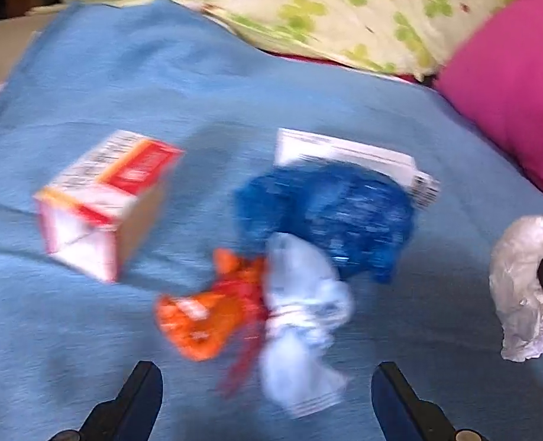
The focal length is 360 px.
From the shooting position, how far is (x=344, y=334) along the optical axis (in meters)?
0.19

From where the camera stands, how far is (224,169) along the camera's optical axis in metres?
0.28

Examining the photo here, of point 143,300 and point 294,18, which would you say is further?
point 294,18

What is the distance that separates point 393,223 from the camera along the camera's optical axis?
180 millimetres

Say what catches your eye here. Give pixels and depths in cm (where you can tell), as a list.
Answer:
- orange wrapper (200, 320): 16.7 cm
- flat white box (348, 155)
- crumpled blue bag (325, 211): 18.2 cm
- pale knotted wrapper (304, 317): 15.4 cm
- orange-and-white carton (106, 202): 16.7 cm

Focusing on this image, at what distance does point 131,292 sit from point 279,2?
0.66 meters

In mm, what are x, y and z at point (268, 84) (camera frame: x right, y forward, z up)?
(-3, 439, 174)

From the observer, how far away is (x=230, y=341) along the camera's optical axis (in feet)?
0.58

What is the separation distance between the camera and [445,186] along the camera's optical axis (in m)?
0.32

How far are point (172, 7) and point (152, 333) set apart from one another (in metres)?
0.47

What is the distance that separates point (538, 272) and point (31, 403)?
23.4cm

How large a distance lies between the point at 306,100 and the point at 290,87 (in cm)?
4.0

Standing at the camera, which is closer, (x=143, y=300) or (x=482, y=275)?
(x=143, y=300)

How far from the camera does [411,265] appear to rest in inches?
9.22

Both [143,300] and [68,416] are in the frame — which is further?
[143,300]

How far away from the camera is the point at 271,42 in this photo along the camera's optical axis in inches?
23.87

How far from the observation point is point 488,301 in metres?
0.22

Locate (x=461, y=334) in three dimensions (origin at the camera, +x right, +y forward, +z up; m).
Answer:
(0.119, 0.195, -0.067)
